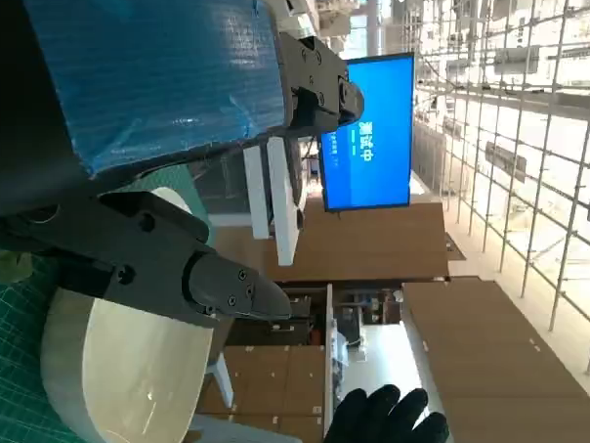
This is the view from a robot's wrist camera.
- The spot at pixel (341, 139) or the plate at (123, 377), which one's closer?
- the plate at (123, 377)
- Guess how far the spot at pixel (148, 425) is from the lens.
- 15.0in
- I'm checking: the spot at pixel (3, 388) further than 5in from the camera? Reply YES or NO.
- YES
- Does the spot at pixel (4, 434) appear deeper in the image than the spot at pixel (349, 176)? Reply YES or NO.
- NO
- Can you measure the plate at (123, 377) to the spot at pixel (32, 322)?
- 5.2in
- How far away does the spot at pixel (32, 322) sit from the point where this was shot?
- 10.3in
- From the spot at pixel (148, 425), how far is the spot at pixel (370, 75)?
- 50.8in
